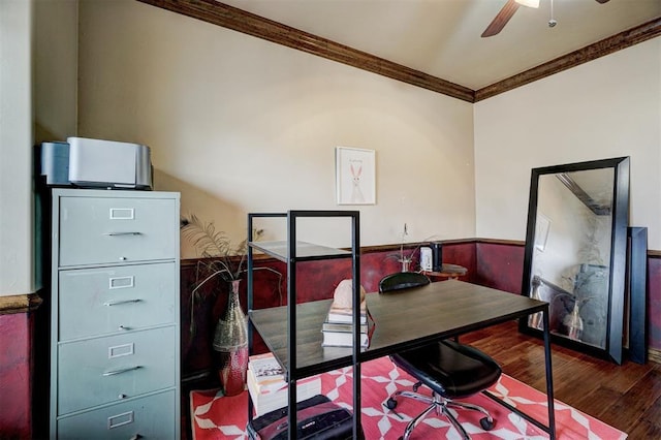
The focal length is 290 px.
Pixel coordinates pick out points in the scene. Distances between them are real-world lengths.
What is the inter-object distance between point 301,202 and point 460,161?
2298mm

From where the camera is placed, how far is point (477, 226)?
3859mm

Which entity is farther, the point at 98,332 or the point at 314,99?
the point at 314,99

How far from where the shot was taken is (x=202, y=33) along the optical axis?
2.24 meters

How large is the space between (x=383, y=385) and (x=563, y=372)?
1.50m

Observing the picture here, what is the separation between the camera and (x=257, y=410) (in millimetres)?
1614

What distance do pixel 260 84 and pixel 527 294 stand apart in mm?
3398

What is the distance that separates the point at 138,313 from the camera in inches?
58.7

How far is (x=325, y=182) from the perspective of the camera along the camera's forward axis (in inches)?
109

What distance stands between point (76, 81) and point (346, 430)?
2509mm

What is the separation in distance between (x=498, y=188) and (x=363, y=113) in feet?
6.57

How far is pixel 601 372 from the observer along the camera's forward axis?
2.36 meters

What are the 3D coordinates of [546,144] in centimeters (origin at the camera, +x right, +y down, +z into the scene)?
(237, -83, 321)

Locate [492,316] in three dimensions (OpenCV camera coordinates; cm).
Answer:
(77, 46, 140)

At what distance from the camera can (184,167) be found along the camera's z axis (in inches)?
85.1

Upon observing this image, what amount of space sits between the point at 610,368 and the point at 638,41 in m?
2.82

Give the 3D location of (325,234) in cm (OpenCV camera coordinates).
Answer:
(-4, 14, 274)

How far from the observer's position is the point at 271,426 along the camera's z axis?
1355mm

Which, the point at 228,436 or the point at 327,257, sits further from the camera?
the point at 228,436

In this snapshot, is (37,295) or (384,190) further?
(384,190)

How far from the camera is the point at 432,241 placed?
344 centimetres

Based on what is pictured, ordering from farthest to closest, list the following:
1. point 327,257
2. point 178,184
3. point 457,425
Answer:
point 178,184, point 457,425, point 327,257

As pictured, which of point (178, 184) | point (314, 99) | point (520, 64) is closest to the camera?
point (178, 184)
